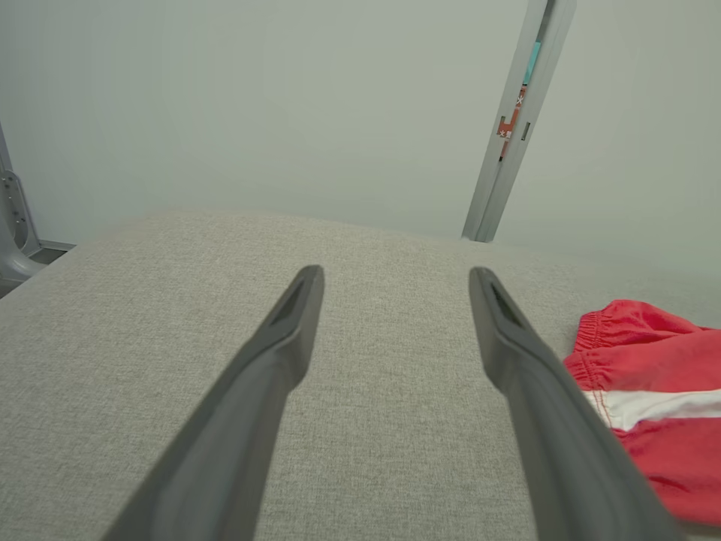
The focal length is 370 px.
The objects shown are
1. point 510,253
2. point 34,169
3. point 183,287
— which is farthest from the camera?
point 34,169

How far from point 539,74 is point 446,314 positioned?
55.9 cm

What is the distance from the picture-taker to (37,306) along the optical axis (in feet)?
0.985

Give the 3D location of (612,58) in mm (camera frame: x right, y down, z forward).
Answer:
(456, -384, 608)

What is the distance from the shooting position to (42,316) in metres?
0.288

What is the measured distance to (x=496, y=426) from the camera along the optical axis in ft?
0.780

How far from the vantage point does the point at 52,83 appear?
0.697m

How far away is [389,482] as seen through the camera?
8.07 inches

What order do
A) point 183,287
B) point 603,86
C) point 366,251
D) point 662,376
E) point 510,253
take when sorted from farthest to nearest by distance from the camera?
1. point 603,86
2. point 510,253
3. point 366,251
4. point 183,287
5. point 662,376

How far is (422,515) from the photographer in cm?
19.4

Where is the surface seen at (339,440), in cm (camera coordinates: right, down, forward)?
(-1.2, 10.0, 22.1)

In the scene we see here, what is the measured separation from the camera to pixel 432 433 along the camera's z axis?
0.230 meters

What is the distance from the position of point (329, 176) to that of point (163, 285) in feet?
1.598

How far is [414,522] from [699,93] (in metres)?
0.886

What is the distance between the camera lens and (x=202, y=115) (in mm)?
711

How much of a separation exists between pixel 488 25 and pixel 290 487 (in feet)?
2.364

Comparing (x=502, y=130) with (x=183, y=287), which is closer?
(x=183, y=287)

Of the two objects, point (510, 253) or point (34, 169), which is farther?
point (34, 169)

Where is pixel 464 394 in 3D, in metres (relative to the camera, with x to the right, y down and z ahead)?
(0.074, 0.087, 0.256)

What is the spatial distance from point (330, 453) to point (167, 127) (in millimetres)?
735

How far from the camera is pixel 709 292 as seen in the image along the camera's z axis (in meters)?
0.457

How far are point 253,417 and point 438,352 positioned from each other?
0.236 meters

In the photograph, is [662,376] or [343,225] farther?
[343,225]
